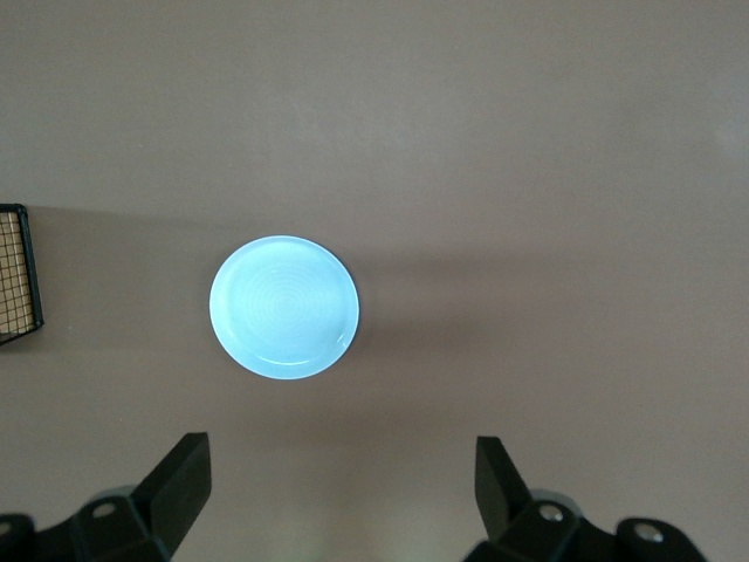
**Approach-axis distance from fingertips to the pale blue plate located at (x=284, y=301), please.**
Approx. 413 millimetres

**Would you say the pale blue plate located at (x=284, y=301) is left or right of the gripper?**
Left

